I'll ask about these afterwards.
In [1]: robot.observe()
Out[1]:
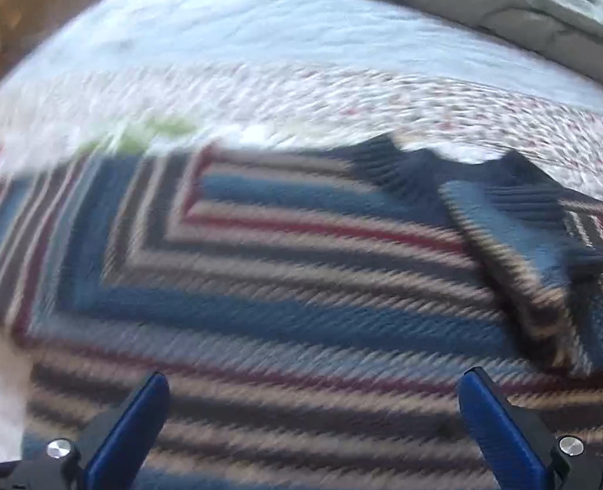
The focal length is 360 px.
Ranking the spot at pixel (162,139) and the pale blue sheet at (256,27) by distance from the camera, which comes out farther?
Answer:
the pale blue sheet at (256,27)
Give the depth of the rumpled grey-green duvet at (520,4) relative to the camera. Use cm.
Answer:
approximately 48.6 centimetres
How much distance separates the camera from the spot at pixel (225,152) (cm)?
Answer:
approximately 27.5 centimetres
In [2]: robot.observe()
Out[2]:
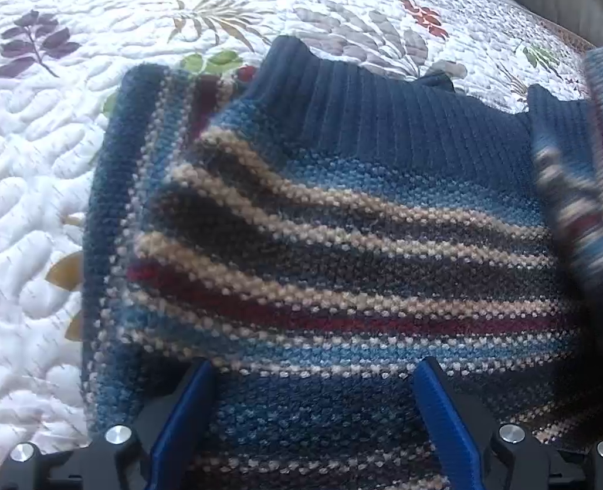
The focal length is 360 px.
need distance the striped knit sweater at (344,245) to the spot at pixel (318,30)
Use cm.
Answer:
approximately 19.9 centimetres
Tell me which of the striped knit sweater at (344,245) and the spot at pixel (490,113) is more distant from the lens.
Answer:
the spot at pixel (490,113)
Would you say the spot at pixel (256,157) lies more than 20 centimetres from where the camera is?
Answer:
no
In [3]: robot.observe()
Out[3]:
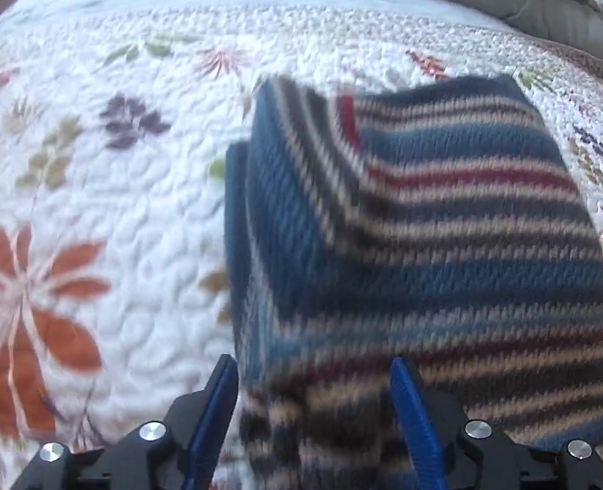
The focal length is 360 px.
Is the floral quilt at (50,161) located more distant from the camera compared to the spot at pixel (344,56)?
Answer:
no
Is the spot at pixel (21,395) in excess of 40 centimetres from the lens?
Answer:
no
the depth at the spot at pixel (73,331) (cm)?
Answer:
approximately 17.5 centimetres
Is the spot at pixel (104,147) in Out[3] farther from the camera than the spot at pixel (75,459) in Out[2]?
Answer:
yes
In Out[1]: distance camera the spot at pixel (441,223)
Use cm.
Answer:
approximately 23.0 centimetres
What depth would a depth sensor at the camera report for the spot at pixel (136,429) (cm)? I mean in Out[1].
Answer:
approximately 8.4 centimetres
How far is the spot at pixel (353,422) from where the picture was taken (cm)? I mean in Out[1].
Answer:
approximately 15.1 centimetres
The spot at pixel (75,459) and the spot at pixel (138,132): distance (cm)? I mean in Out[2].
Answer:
approximately 12.5 centimetres
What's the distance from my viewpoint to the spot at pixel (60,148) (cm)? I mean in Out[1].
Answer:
approximately 30.7 centimetres
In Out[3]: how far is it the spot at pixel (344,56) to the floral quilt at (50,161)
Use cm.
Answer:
approximately 35.4 centimetres
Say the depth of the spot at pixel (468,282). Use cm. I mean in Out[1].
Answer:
approximately 19.9 centimetres
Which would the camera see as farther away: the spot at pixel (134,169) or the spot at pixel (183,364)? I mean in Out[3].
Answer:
the spot at pixel (134,169)
